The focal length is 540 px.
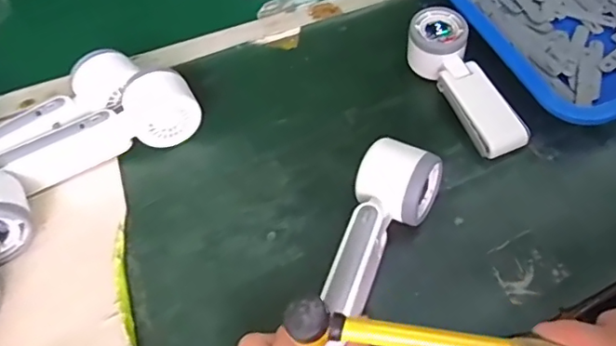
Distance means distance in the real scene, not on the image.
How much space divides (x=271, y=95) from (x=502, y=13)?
0.888 ft

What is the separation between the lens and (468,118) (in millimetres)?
472

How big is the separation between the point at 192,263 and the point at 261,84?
20.0 centimetres

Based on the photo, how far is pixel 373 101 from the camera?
53.9 centimetres

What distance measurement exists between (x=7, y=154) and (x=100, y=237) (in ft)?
0.341

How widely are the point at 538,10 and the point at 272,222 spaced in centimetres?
36.6

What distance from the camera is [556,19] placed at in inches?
21.61

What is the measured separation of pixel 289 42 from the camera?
614mm

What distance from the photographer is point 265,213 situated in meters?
0.466

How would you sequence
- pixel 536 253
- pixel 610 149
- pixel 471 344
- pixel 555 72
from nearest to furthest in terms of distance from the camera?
pixel 471 344
pixel 536 253
pixel 610 149
pixel 555 72

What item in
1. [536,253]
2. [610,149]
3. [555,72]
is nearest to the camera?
[536,253]

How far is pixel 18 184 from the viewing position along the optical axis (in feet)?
1.600

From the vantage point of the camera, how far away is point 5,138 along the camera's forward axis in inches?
20.32

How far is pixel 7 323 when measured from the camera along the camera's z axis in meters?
0.443

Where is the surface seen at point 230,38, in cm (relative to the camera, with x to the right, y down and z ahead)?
(-8.5, -15.4, 62.0)

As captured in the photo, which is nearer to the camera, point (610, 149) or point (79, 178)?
point (610, 149)

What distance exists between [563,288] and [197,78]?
0.390 meters

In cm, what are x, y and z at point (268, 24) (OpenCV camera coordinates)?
(-4.4, -17.6, 63.5)

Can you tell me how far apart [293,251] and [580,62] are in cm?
34.1

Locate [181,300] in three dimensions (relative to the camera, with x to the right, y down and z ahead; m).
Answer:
(-0.089, 0.092, 0.435)

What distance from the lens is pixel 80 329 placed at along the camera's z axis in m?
0.431

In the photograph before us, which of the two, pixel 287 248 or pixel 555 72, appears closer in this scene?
pixel 287 248
